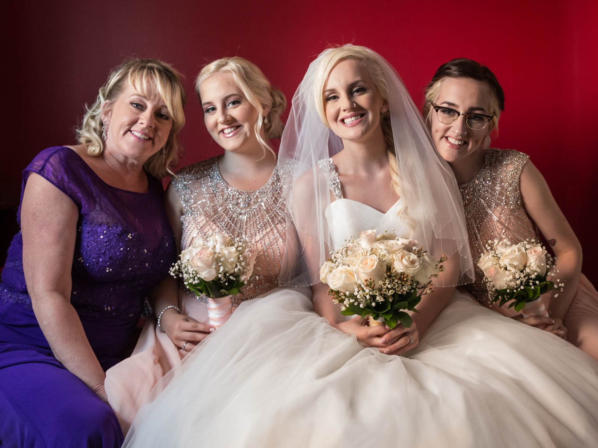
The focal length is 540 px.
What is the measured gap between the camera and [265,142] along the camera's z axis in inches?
109

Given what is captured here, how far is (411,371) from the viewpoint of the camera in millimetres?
1872

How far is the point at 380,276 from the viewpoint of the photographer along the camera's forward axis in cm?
187

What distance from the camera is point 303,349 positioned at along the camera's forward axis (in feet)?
6.59

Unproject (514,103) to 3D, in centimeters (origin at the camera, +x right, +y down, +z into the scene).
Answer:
(144, -81, 356)

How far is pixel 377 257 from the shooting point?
187 cm

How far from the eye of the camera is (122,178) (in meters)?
2.54

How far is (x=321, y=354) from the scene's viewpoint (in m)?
1.95

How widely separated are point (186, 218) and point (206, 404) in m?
1.14

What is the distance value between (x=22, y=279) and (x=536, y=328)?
2.22 metres

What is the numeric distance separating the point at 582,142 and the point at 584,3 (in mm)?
842

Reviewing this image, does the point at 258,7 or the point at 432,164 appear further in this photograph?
the point at 258,7

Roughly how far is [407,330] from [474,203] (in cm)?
86

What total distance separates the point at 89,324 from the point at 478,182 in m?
1.96

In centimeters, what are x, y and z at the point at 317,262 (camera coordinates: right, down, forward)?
(8, 18, 251)

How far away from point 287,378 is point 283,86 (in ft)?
7.66

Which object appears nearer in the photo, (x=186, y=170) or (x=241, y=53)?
(x=186, y=170)

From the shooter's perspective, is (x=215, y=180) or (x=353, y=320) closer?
(x=353, y=320)

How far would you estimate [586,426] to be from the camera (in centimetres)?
168

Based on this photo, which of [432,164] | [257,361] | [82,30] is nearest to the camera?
[257,361]

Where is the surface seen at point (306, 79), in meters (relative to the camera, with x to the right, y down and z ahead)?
(0.04, -0.69, 2.54)

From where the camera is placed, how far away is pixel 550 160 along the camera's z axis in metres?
3.61

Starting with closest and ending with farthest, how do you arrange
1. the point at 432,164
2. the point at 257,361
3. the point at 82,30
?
the point at 257,361
the point at 432,164
the point at 82,30
